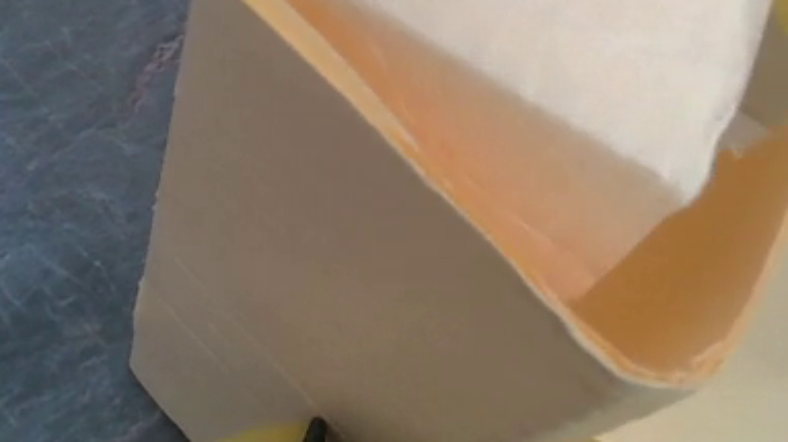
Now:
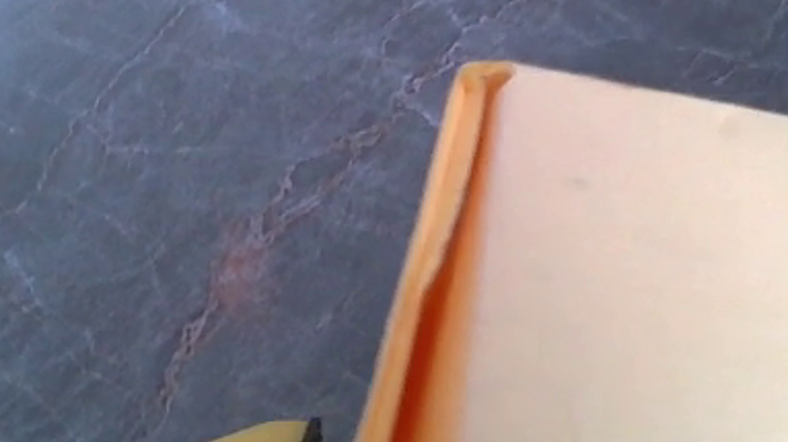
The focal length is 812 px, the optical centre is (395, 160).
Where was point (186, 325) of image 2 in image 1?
[159, 44]
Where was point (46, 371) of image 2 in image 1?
[23, 51]
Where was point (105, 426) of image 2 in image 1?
[77, 111]
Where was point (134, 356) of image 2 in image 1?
[109, 59]
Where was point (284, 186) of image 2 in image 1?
out of view
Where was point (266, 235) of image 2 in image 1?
out of view
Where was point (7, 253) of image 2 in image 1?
out of view
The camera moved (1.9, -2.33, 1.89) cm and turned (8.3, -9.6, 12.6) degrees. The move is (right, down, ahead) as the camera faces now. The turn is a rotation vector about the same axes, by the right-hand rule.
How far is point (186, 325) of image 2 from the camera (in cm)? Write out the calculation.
In image 1: (159, 44)
Lens distortion: small
With the camera's turn undone = (159, 44) rotated by (-8.3, 9.6, -12.6) degrees = (295, 201)
Parallax in y = 201 − 325 = -124 px
Pixels from centre = 201 − 160 = 41 px
Depth = (focal length × move down − pixels from centre × move ahead) ÷ parallax = (812 × (-2.33) − 41 × 1.89) ÷ (-124) = (-1891.96 − 77.49) ÷ (-124) = -1969.45 ÷ (-124) = 15.9 cm
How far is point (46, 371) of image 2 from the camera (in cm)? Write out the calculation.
In image 1: (23, 51)
Lens distortion: small
With the camera's turn undone = (23, 51) rotated by (-8.3, 9.6, -12.6) degrees = (176, 236)
Parallax in y = 236 − 371 = -135 px
Pixels from centre = 236 − 160 = 76 px
Depth = (focal length × move down − pixels from centre × move ahead) ÷ parallax = (812 × (-2.33) − 76 × 1.89) ÷ (-135) = (-1891.96 − 143.64) ÷ (-135) = -2035.6 ÷ (-135) = 15.1 cm
